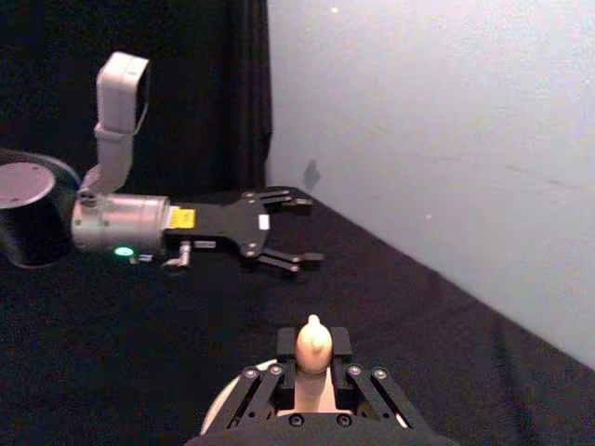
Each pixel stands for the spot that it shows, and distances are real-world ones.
Between the spot at pixel (138, 324) and the spot at pixel (195, 121), the distance is 61.2 cm.
When the spot at pixel (471, 242) and the spot at pixel (237, 368) are compared by distance to the camera, the closer is the spot at pixel (237, 368).
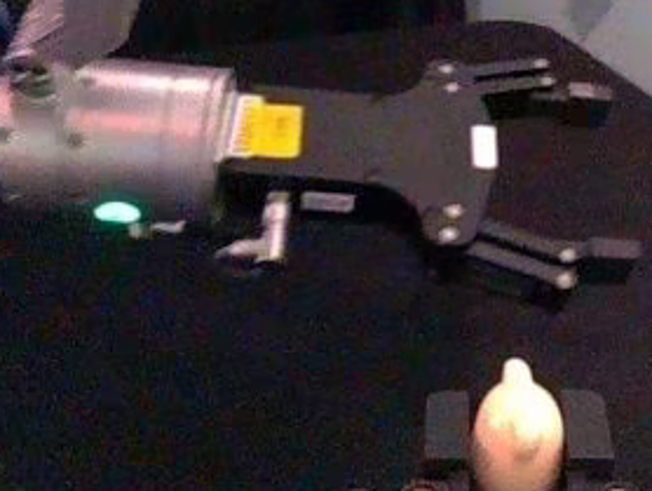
Between the spot at pixel (467, 15) and the spot at pixel (71, 353), the distance is 65.2 cm.
When the spot at pixel (277, 283) and the spot at pixel (467, 15) are compared by distance to the camera, the closer is the spot at pixel (277, 283).
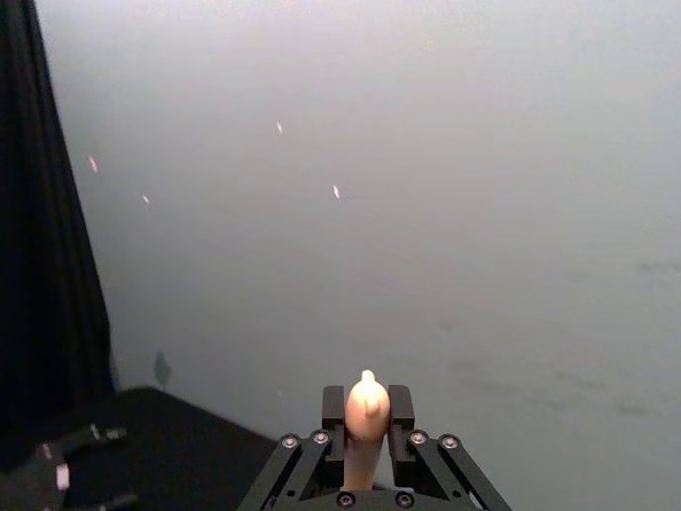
Between the spot at pixel (364, 277) and the spot at pixel (59, 163), the distance is 76.0 cm.
When the spot at pixel (59, 163) and the spot at pixel (364, 277) are compared by distance to the camera, the closer is the spot at pixel (364, 277).
